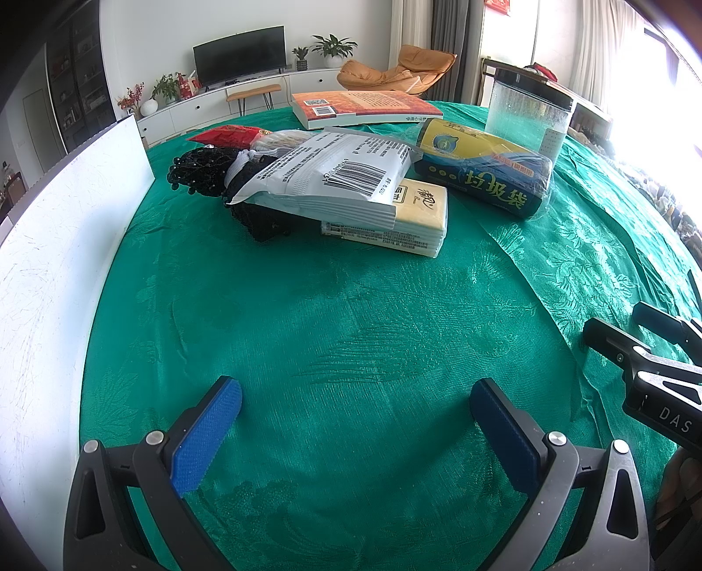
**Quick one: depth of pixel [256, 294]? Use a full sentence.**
The scene depth at pixel [256, 294] is 13.9 cm.

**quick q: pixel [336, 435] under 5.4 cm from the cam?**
No

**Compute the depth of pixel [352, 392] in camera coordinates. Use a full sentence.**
Seen from the camera, pixel [352, 392] lies at a depth of 11.0 cm.

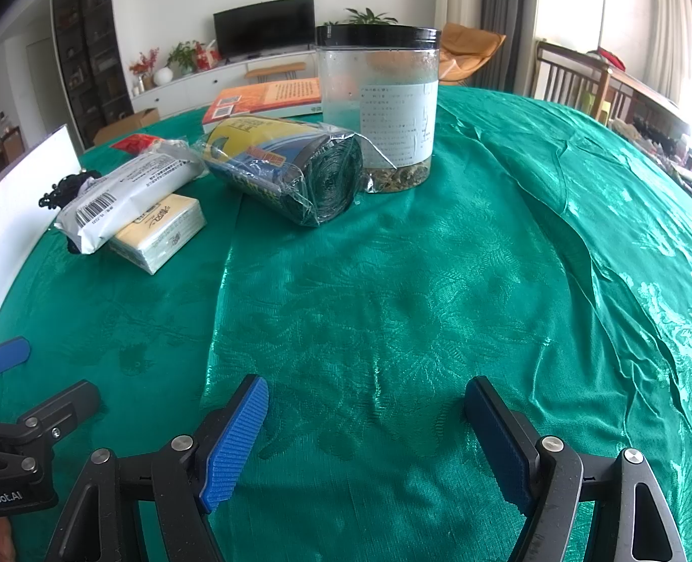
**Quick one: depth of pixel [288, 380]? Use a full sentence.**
The scene depth at pixel [288, 380] is 12.2 cm.

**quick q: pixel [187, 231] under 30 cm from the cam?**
Yes

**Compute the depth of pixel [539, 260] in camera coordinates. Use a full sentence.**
Seen from the camera, pixel [539, 260] lies at a depth of 16.0 cm.

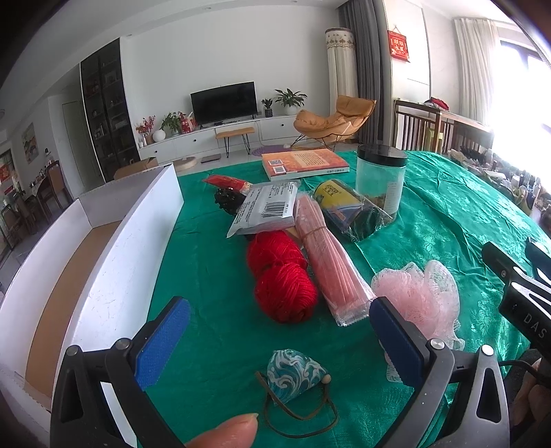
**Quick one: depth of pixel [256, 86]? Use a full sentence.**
The scene depth at pixel [256, 86] is 226.5 cm.

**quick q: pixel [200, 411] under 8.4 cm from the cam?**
No

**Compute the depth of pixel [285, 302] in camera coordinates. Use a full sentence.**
Seen from the camera, pixel [285, 302] lies at a depth of 17.8 cm.

